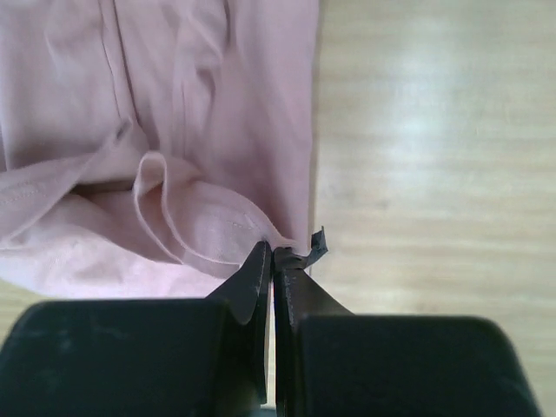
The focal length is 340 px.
[INFO] depth reading for point (x=460, y=187) (centimetres): 21.4
[INFO] range to point (x=348, y=54) (centimetres): 18.3
[INFO] distance from camera to point (x=67, y=346) (centimetres): 3.2
[INFO] point (x=31, y=122) z-depth (centimetres): 20.9
[INFO] point (x=491, y=47) distance from lens (centimetres): 17.5
[INFO] camera range to point (x=318, y=257) (centimetres): 24.5
[INFO] point (x=59, y=238) camera depth (centimetres): 20.6
[INFO] direct distance point (x=348, y=54)–point (x=460, y=187) (centimetres): 10.9
